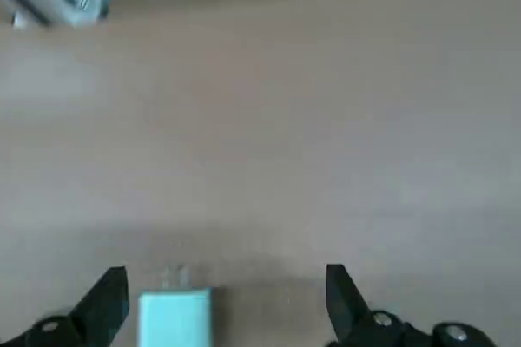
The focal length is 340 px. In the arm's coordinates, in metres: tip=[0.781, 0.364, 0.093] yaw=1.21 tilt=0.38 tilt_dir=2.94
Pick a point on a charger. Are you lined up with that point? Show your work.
Charger: pixel (174, 323)
Spot straight below the gripper: (244, 258)
Offset right in the image ≈ -0.040 m
Offset up in the image ≈ -0.036 m
Image right, in the arm's axes = (cos(yaw), sin(yaw)) = (cos(1.21), sin(1.21)) = (0.353, 0.936)
Image up, in the arm's axes = (-sin(yaw), cos(yaw)) = (-0.936, 0.353)
Move = offset right * image right + offset up * image up = -0.040 * (0.353, 0.936) + (-0.036) * (-0.936, 0.353) = (0.020, -0.050) m
Goal = tip + move = (0.781, 0.364) + (0.020, -0.050) = (0.801, 0.314) m
Length of the move = sqrt(0.020^2 + (-0.050)^2) = 0.054 m
Lined up (within 0.02 m)? 0.054 >= 0.02, so no
